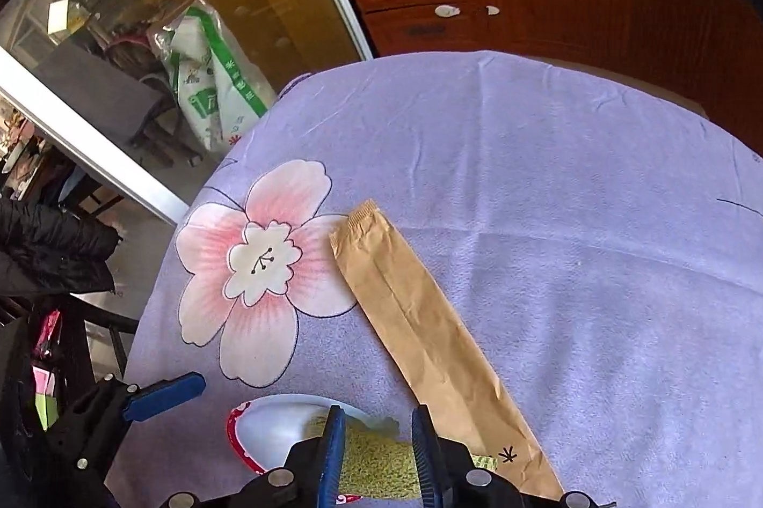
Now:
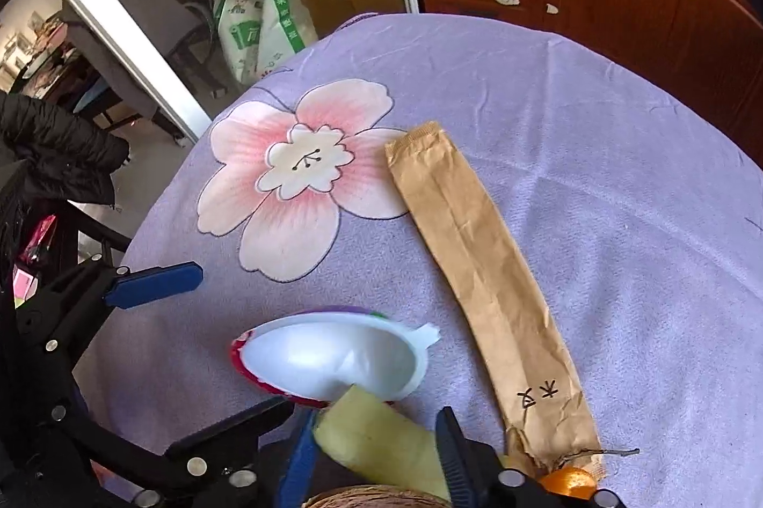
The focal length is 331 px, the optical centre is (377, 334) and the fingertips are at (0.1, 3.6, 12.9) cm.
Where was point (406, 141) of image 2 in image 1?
[347, 228]
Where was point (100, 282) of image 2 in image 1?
[116, 401]
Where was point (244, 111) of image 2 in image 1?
[200, 216]
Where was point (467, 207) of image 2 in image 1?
[410, 289]
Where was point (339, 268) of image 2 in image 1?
[303, 370]
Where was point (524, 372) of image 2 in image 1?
[482, 442]
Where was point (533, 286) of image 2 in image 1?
[481, 359]
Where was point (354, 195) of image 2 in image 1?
[306, 294]
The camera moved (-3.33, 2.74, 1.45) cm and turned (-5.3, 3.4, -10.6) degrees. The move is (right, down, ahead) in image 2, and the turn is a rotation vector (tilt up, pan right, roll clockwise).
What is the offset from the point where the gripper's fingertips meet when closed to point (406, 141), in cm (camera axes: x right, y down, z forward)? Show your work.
Match in image 1: (347, 228)
Lens distortion: too large to triangulate
Estimated depth ~ 16.5 cm
Right of the camera ~ 1.6 cm
Down from the camera ~ -11.0 cm
From the fingertips = (right, down, depth) - fingertips = (1.6, -11.0, 16.5) - (0.1, 3.6, 12.9) = (1.5, -14.6, 3.6) cm
Would the fingertips close on that exact spot? no
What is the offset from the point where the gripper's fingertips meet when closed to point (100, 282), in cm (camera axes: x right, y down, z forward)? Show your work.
Match in image 1: (116, 401)
Lens distortion: too large to triangulate
Estimated depth ~ 12.7 cm
Right of the camera ~ -14.7 cm
Down from the camera ~ -2.7 cm
From the fingertips = (right, down, depth) - fingertips = (-14.7, -2.7, 12.7) - (0.1, 3.6, 12.9) = (-14.8, -6.3, -0.2) cm
Would the fingertips close on that exact spot? no
